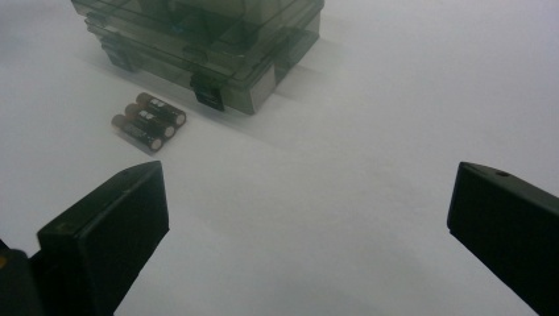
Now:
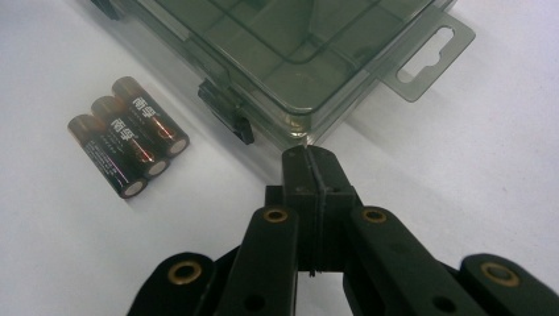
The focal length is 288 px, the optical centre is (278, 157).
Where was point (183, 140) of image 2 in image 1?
[183, 115]
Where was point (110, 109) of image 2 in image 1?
[136, 108]
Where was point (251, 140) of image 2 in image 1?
[222, 107]
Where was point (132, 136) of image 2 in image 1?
[152, 116]
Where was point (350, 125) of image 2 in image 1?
[277, 94]
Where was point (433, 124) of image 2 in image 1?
[320, 85]
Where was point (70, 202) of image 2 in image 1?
[114, 165]
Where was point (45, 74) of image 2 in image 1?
[87, 107]
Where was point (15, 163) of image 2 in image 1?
[73, 154]
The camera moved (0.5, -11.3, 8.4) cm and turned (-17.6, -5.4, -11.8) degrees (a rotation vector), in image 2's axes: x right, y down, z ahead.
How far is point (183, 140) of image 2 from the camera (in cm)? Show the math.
Same point in image 1: (183, 115)
Lens distortion: small
With the camera's turn undone = (183, 115) rotated by (17.6, 5.4, 11.8) degrees = (225, 2)
Disparity in y = 2 - 140 = -138 px
Pixels from centre = 2 - 157 = -155 px
Depth = (focal length × move down - pixels from centre × move ahead) / disparity = (288 × (-11.3) - (-155) × 8.4) / (-138) = (-3254.4 - (-1302)) / (-138) = -1952.4 / (-138) = 14.1 cm
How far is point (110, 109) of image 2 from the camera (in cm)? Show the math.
Same point in image 1: (136, 108)
Lens distortion: small
With the camera's turn undone = (136, 108) rotated by (17.6, 5.4, 11.8) degrees = (177, -16)
Disparity in y = -16 - 109 = -125 px
Pixels from centre = -16 - 157 = -173 px
Depth = (focal length × move down - pixels from centre × move ahead) / disparity = (288 × (-11.3) - (-173) × 8.4) / (-125) = (-3254.4 - (-1453.2)) / (-125) = -1801.2 / (-125) = 14.4 cm
